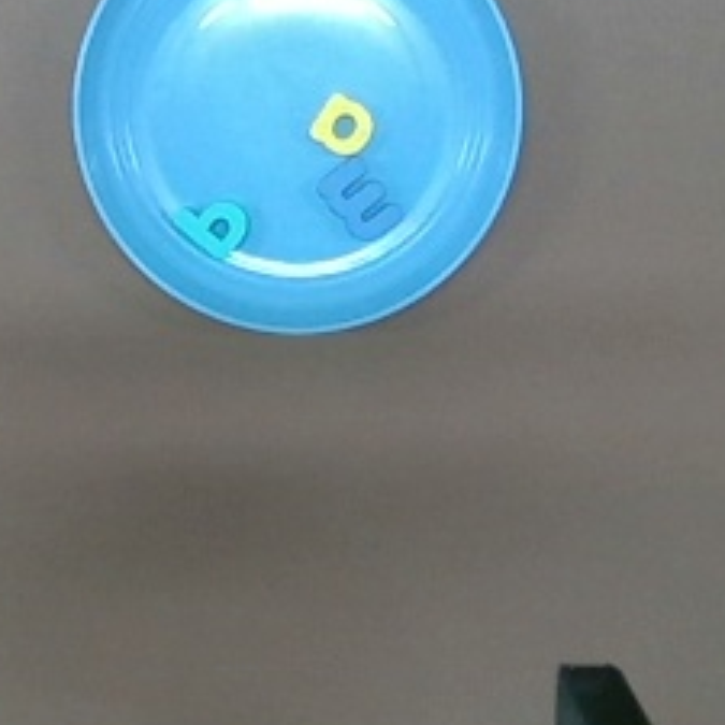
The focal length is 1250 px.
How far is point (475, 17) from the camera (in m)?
0.548
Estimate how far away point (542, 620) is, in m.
0.602
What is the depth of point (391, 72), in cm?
56.3
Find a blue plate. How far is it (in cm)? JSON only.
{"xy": [198, 49], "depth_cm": 56.4}
